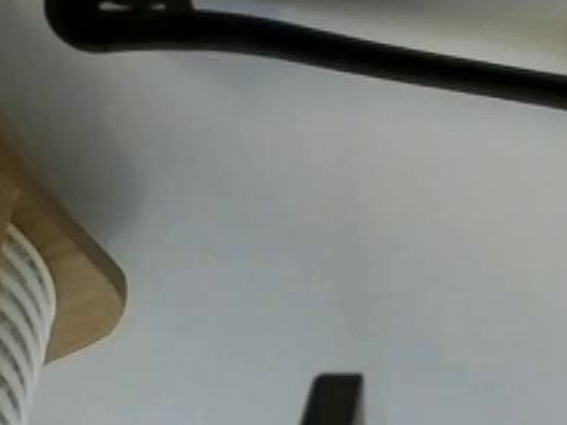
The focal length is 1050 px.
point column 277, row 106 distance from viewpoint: 34.9 cm
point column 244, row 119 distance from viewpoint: 35.3 cm
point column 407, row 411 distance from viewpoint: 45.2 cm
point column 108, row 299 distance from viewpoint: 35.9 cm
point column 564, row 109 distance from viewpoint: 32.6 cm
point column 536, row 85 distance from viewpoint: 32.2 cm
